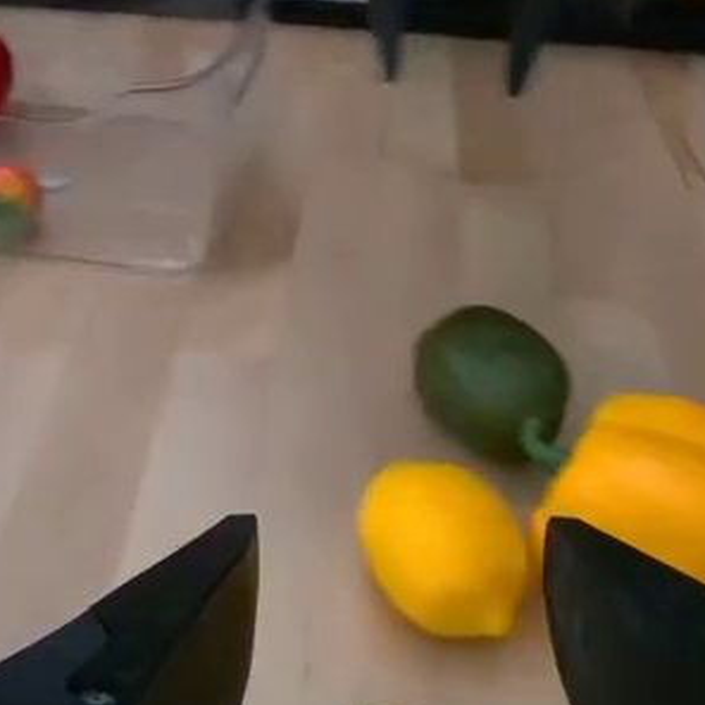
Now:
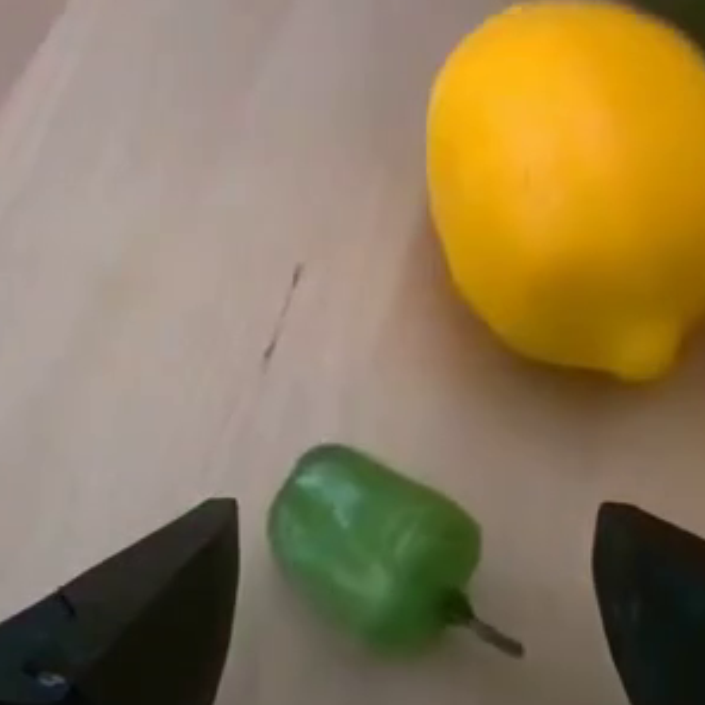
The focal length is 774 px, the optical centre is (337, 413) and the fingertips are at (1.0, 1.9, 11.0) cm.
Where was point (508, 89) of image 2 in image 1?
[399, 510]
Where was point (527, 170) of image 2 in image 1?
[420, 548]
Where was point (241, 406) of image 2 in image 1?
[302, 703]
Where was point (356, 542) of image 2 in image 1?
out of view
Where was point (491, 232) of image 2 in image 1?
[410, 579]
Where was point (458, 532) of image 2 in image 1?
out of view
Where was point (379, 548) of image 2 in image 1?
out of view
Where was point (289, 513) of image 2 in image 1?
out of view
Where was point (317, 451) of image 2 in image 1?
out of view
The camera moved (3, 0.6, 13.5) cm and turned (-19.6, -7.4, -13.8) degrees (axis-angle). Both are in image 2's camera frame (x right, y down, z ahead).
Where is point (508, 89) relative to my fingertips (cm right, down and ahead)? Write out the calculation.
Match in image 1: (399, 510)
Lens distortion: small
Without the rotation = (399, 510) rotated by (19.6, 7.4, 13.8) degrees = (509, 269)
Parallax in y = 269 - 89 = 180 px
Pixels from centre = 269 - 413 = -144 px
Depth = (focal length · move down - pixels from centre · move ahead) / parallax = (774 · 0.6 - (-144) · 13.5) / 180 = (464.4 - (-1944)) / 180 = 2408.4 / 180 = 13.4 cm
Right of the camera = (x - centre x) · depth / focal length = (508 - 337) · 13.4 / 774 = 3.0 cm
Down from the camera = (y - centre y) · depth / focal length = (89 - 413) · 13.4 / 774 = -5.6 cm
Offset = (right, down, depth) - fingertips = (3.0, -5.6, 13.4) - (1.0, 1.9, 11.0) = (2.0, -7.5, 2.4) cm
Between the fingers? no
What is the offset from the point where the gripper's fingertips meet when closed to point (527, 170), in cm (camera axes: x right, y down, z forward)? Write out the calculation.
Match in image 1: (420, 548)
Lens distortion: small
Without the rotation = (420, 548) rotated by (19.6, 7.4, 13.8) degrees = (519, 312)
Parallax in y = 312 - 170 = 142 px
Pixels from centre = 312 - 413 = -101 px
Depth = (focal length · move down - pixels from centre · move ahead) / parallax = (774 · 0.6 - (-101) · 13.5) / 142 = (464.4 - (-1363.5)) / 142 = 1827.9 / 142 = 12.9 cm
Right of the camera = (x - centre x) · depth / focal length = (527 - 337) · 12.9 / 774 = 3.2 cm
Down from the camera = (y - centre y) · depth / focal length = (170 - 413) · 12.9 / 774 = -4.1 cm
Offset = (right, down, depth) - fingertips = (3.2, -4.1, 12.9) - (1.0, 1.9, 11.0) = (2.2, -6.0, 1.9) cm
Between the fingers? no
